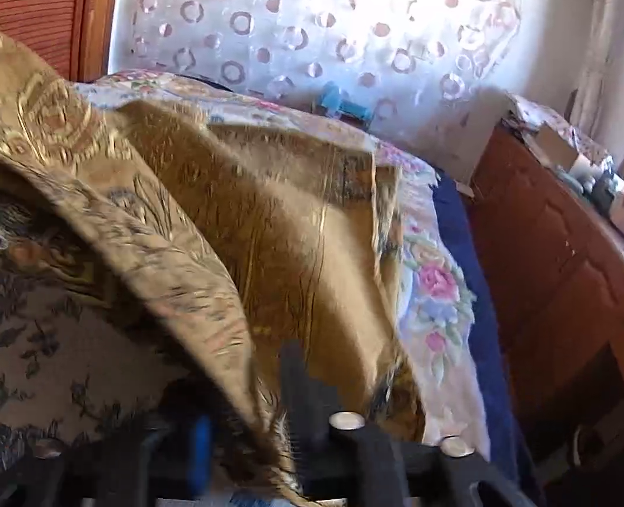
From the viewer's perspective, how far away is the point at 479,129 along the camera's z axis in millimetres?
1907

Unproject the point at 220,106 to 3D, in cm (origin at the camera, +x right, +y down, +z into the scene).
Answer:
(-31.6, -54.0, 122.5)

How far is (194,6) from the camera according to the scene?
1688mm

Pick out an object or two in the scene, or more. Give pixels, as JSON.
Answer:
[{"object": "cloth", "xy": [194, 212]}]

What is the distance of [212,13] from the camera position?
1713 mm

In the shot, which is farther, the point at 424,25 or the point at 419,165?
the point at 424,25

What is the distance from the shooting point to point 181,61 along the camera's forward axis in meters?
1.890

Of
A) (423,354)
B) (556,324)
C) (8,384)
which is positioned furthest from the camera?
(556,324)

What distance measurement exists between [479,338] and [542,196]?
99.9 centimetres

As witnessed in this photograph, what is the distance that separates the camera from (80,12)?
947 mm

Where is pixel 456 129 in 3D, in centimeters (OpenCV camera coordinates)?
(86.3, -71.0, 192.4)

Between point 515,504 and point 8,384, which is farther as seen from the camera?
point 8,384

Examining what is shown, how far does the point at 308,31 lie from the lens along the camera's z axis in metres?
1.758

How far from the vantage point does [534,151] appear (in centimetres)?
147.5

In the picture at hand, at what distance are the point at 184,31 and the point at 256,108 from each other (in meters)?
1.044

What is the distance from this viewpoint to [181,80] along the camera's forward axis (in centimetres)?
130.9

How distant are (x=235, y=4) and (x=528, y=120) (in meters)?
1.678

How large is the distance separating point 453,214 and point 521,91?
4.185ft
